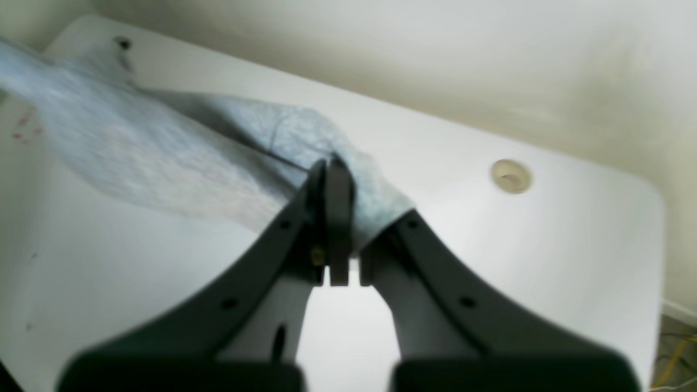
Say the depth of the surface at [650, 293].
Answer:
39.5 centimeters
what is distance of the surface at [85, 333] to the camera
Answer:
43.3 centimeters
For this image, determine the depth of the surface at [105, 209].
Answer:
51.5 centimeters
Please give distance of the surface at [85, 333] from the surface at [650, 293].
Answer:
79.9 centimeters
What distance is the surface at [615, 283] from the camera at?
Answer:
40.4 centimeters
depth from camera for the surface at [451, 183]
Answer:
48.4 centimeters
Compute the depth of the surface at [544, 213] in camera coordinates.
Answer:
45.2 centimeters
